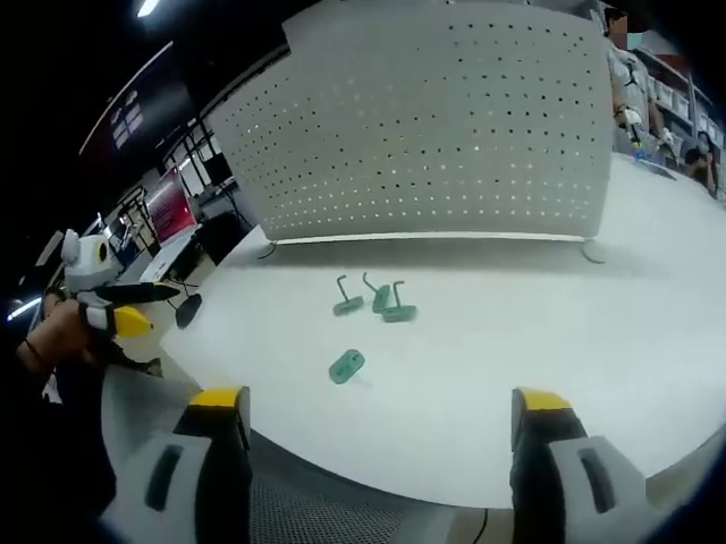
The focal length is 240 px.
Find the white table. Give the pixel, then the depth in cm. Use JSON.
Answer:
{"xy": [545, 364], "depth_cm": 19.7}

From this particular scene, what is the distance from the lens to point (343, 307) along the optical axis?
0.339 meters

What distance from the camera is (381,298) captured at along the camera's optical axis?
0.332 m

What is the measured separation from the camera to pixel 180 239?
624 millimetres

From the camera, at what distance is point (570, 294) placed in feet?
0.798

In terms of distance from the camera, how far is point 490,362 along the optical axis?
22.3cm

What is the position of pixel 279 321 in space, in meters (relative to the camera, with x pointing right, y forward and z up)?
(-0.157, 0.357, -0.069)

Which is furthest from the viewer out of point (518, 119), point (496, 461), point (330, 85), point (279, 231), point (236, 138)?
point (279, 231)

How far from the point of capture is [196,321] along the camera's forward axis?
1.416 feet

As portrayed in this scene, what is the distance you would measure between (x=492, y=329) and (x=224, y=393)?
0.263 metres

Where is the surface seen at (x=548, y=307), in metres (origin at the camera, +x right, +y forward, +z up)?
(0.213, 0.243, -0.037)

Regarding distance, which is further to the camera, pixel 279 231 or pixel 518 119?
pixel 279 231

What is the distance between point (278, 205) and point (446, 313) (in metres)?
0.405

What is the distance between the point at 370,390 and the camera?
0.239m

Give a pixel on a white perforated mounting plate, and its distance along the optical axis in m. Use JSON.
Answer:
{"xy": [431, 125], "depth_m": 0.274}

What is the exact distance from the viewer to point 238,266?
55.2cm

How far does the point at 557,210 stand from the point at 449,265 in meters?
0.203

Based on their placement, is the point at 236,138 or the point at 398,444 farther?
the point at 236,138

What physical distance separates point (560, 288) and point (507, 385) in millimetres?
161
